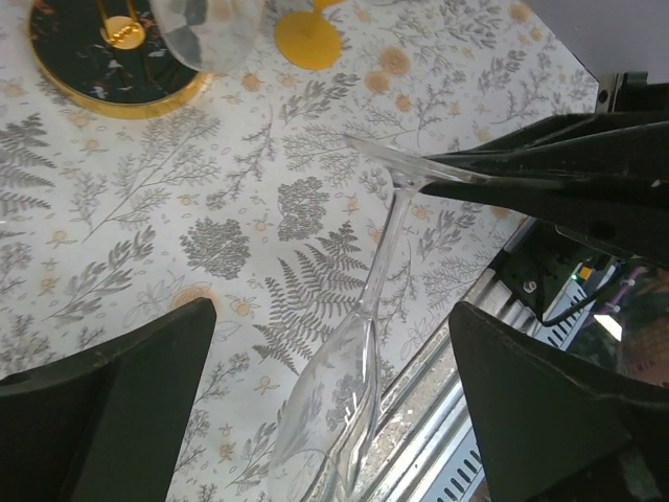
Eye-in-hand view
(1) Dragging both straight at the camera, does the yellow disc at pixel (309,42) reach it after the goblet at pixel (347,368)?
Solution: yes
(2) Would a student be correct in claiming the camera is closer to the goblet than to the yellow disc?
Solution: yes
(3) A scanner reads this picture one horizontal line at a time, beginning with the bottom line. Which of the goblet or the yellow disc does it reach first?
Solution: the goblet
